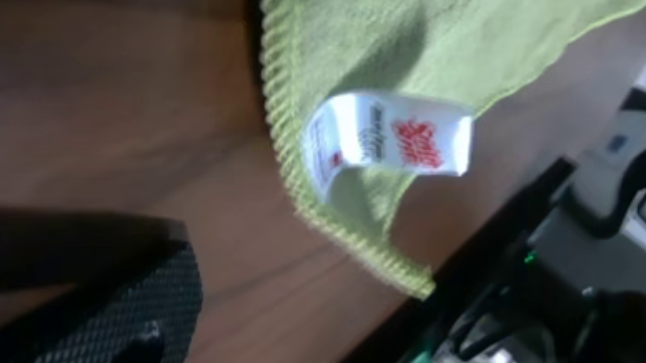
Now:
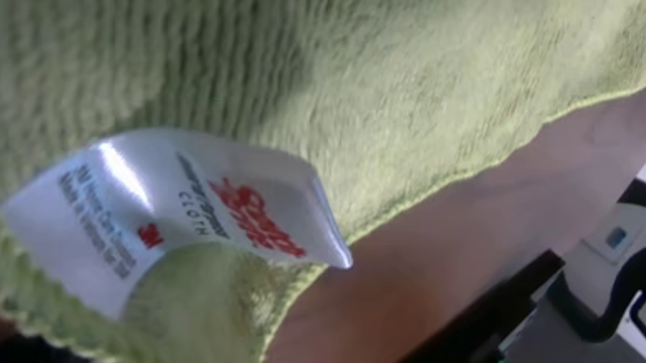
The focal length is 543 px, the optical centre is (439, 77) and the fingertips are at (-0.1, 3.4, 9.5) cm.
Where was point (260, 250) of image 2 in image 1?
[408, 164]
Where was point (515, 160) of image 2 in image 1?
[543, 77]
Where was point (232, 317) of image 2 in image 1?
[364, 212]
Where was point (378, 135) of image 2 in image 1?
[456, 70]
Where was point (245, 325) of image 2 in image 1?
[369, 219]
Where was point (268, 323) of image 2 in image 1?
[385, 216]
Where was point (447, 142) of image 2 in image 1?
[498, 68]
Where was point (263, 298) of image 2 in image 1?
[380, 201]
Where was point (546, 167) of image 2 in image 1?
[561, 82]
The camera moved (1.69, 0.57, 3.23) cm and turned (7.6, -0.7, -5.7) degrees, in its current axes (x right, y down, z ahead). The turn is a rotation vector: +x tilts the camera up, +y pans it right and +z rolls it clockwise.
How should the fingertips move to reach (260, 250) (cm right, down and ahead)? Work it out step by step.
Same point in image 1: (408, 164)
Lens distortion: small
Without the rotation = (408, 164) rotated by (-7.6, 0.7, 5.7) degrees = (401, 236)
Shift in x = 401 − 260 = 141 px
Pixels from centre = 401 − 439 = -38 px
Depth = (focal length × move right − pixels from centre × move ahead) ÷ shift = (543 × 1.69 − (-38) × 3.23) ÷ 141 = (917.67 − (-122.74)) ÷ 141 = 1040.41 ÷ 141 = 7.4 cm
Right of the camera = (x − centre x) × depth ÷ focal length = (260 − 439) × 7.4 ÷ 543 = -2.4 cm
Down from the camera = (y − centre y) × depth ÷ focal length = (250 − 77) × 7.4 ÷ 543 = 2.4 cm
Offset = (right, down, depth) − fingertips = (-2.4, 2.4, 7.4) − (-0.1, 3.4, 9.5) = (-2.3, -1.0, -2.1) cm
Would closing now pinch that exact spot? no
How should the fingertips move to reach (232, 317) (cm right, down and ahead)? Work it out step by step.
Same point in image 1: (364, 212)
Lens distortion: small
Without the rotation = (364, 212) rotated by (-7.6, 0.7, 5.7) degrees = (350, 283)
Shift in x = 350 − 232 = 118 px
Pixels from centre = 350 − 439 = -89 px
Depth = (focal length × move right − pixels from centre × move ahead) ÷ shift = (543 × 1.69 − (-89) × 3.23) ÷ 118 = (917.67 − (-287.47)) ÷ 118 = 1205.14 ÷ 118 = 10.2 cm
Right of the camera = (x − centre x) × depth ÷ focal length = (232 − 439) × 10.2 ÷ 543 = -3.9 cm
Down from the camera = (y − centre y) × depth ÷ focal length = (317 − 77) × 10.2 ÷ 543 = 4.5 cm
Offset = (right, down, depth) − fingertips = (-3.9, 4.5, 10.2) − (-0.1, 3.4, 9.5) = (-3.8, 1.1, 0.7) cm
Would closing now pinch that exact spot? maybe
